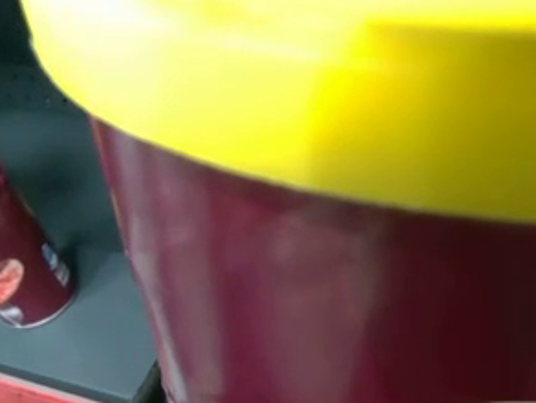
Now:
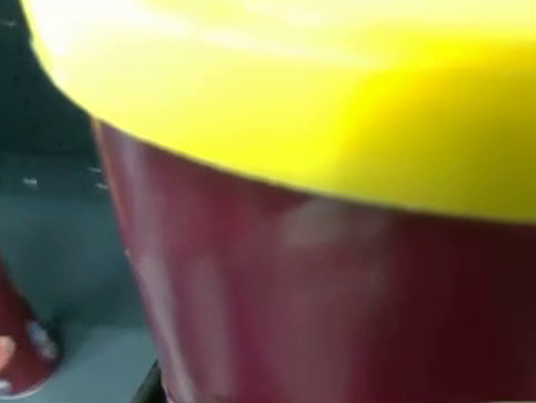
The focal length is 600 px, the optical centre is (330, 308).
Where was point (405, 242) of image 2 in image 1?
on the gripper
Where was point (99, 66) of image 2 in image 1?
on the gripper
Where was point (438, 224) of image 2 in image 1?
on the gripper
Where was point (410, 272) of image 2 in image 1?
on the gripper
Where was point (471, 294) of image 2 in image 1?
on the gripper
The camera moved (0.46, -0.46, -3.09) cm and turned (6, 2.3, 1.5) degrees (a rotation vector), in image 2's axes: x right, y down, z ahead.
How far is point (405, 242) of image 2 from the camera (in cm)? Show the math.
In image 1: it moves with the camera, so can't triangulate
Estimated depth ~ 4.2 cm
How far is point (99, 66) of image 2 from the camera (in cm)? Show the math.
In image 1: it moves with the camera, so can't triangulate
Estimated depth ~ 4.2 cm
